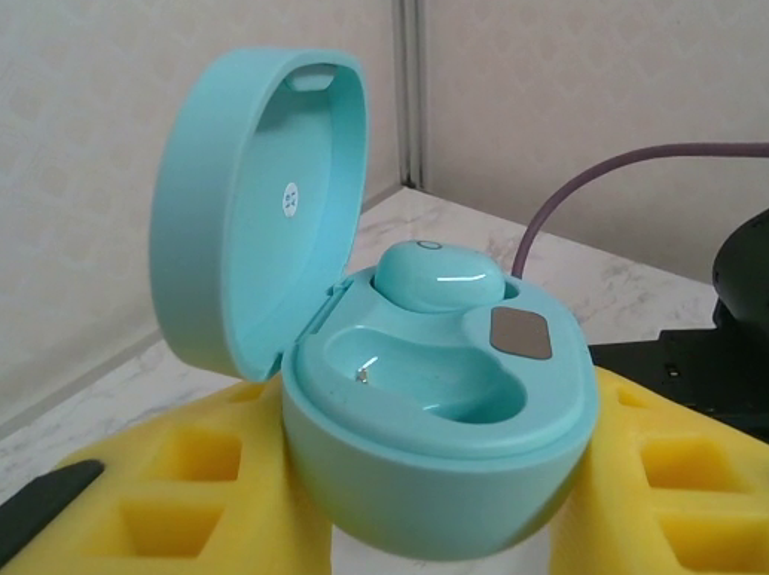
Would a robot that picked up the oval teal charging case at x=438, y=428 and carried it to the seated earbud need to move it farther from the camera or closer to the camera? Farther.
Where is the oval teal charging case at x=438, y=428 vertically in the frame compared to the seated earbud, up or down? Down.
